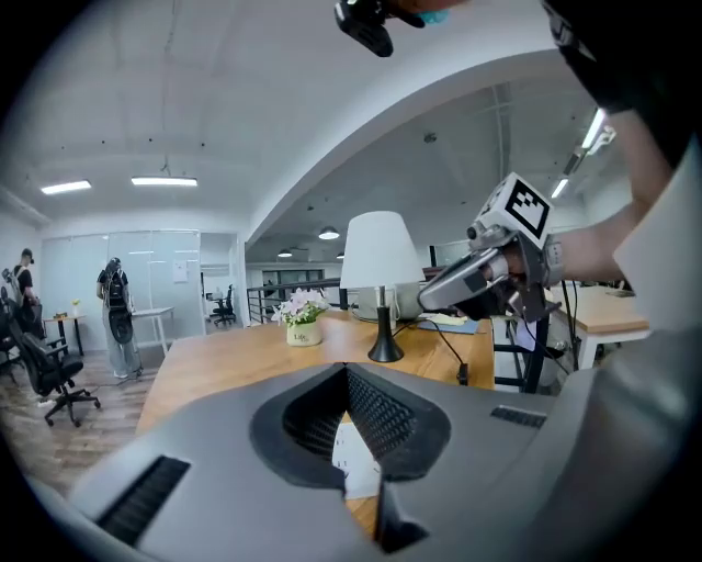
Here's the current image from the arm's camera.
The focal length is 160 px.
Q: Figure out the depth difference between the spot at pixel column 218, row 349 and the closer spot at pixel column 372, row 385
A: 420 millimeters.
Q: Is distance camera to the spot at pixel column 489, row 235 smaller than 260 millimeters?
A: Yes.
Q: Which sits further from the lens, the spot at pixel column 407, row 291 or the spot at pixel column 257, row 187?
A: The spot at pixel column 257, row 187.
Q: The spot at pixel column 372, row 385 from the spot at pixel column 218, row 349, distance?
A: 680 millimeters.
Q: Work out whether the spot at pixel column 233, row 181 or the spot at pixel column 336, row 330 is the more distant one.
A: The spot at pixel column 233, row 181.
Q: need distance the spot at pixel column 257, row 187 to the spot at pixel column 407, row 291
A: 3893 millimeters.
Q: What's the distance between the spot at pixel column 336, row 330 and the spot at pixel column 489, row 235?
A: 640 millimeters.
